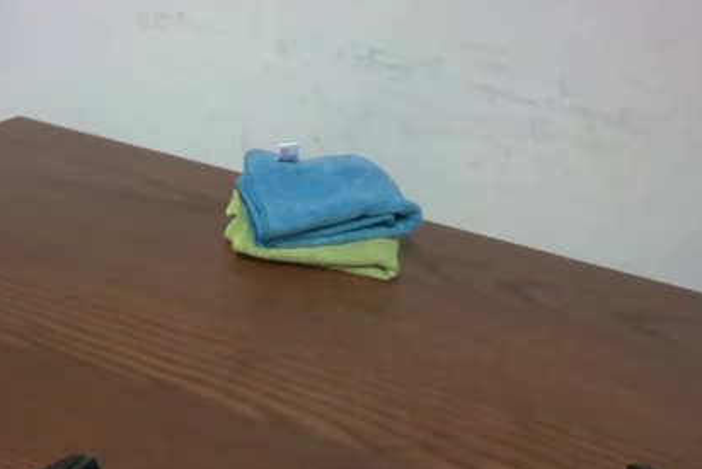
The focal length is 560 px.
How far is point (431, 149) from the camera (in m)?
0.626
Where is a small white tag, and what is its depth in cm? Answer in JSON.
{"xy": [288, 157], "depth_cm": 53.8}
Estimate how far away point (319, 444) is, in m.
0.326
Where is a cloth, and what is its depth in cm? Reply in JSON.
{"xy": [322, 200], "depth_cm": 48.8}
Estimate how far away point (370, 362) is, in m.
0.398
